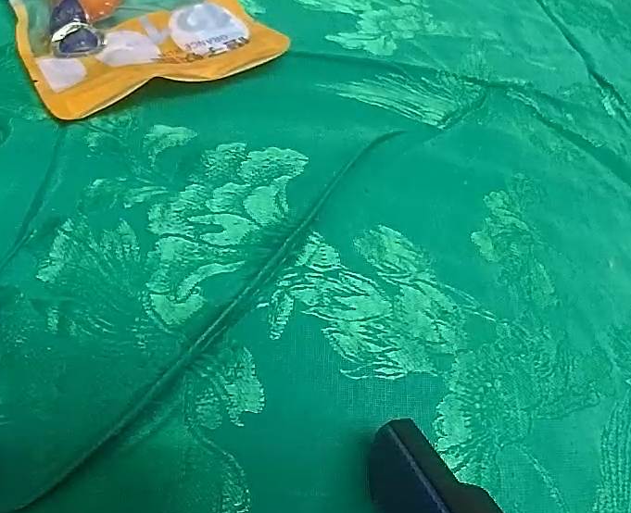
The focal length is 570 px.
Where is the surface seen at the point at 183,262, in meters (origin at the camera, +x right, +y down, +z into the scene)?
(-0.033, 0.002, 0.143)

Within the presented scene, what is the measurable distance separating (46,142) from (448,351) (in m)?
0.133

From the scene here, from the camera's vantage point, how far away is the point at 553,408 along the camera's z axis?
141 mm

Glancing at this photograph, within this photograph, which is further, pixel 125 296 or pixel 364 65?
pixel 364 65

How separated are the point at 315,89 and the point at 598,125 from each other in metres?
0.136

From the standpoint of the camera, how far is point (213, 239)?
150 millimetres

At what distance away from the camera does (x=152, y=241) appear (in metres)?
0.146

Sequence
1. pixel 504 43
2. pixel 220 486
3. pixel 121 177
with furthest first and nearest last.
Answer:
1. pixel 504 43
2. pixel 121 177
3. pixel 220 486

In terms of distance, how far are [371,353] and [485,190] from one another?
0.080m

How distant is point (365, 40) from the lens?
0.777ft

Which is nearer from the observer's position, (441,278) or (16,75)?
(441,278)

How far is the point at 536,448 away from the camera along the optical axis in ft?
0.434

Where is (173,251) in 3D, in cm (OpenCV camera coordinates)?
(-3.7, -0.1, 14.5)

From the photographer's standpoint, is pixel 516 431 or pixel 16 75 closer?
pixel 516 431

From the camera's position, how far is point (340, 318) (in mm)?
143

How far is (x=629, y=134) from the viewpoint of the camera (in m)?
0.241

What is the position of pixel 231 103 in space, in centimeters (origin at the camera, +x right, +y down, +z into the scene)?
(-2.7, -5.2, 18.9)

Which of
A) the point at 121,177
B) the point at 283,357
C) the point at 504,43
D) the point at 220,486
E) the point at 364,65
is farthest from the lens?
the point at 504,43

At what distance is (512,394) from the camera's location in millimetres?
140

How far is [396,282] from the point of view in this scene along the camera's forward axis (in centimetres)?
15.4

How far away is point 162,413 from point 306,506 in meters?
0.037

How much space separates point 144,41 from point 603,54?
0.858 feet
